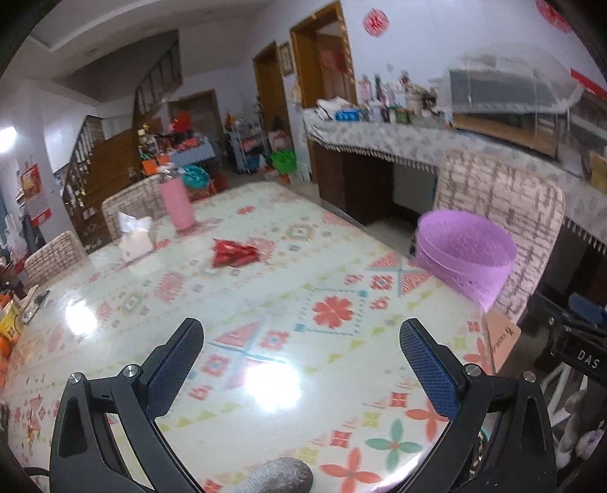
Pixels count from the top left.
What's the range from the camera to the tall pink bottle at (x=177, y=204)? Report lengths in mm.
Approx. 540 mm
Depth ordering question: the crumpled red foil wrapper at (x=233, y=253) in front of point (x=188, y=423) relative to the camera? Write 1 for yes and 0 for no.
0
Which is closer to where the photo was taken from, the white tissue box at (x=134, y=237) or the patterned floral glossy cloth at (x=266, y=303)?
The patterned floral glossy cloth
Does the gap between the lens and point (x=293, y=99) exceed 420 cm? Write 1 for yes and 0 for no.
0
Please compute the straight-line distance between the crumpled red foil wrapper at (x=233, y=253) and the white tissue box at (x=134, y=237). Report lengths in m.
Approx. 0.303 m
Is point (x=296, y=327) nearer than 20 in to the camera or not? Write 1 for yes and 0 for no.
1
